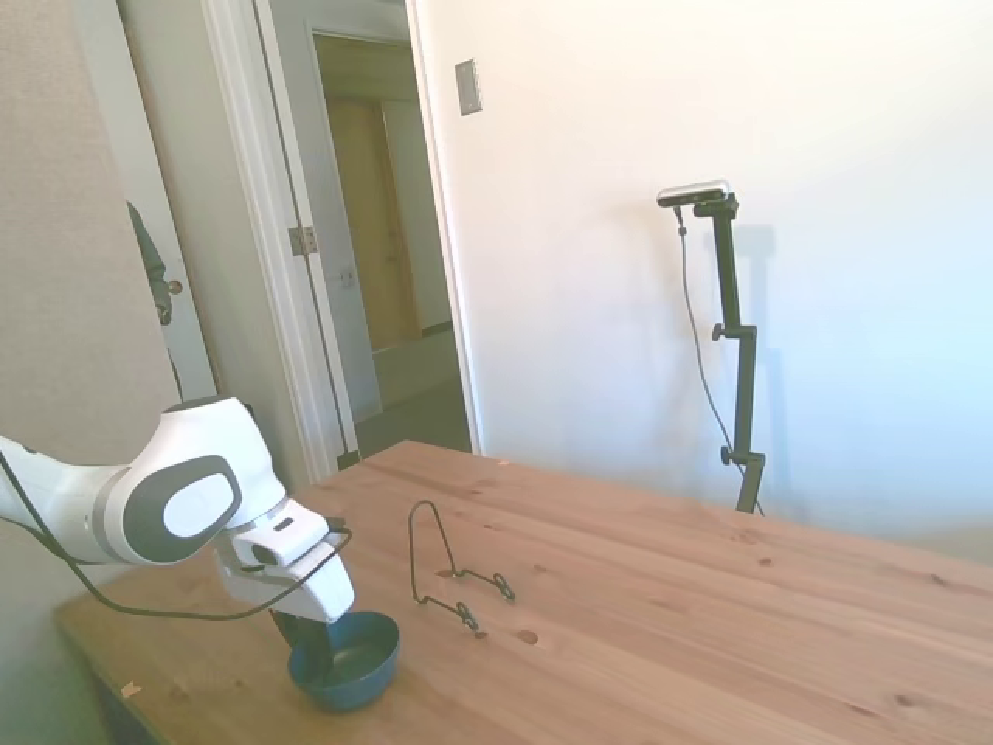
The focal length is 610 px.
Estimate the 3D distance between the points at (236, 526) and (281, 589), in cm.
8.9
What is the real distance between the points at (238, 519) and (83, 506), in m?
0.134
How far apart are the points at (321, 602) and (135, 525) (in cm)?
19.3
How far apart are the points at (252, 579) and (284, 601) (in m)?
0.052
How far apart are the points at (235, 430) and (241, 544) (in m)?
0.117
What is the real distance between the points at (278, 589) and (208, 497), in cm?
15.7
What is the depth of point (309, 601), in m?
0.640
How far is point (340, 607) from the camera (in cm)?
63.7
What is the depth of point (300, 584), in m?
0.642
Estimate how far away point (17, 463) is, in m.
0.543
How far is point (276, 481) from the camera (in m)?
0.668
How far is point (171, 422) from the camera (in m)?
0.596
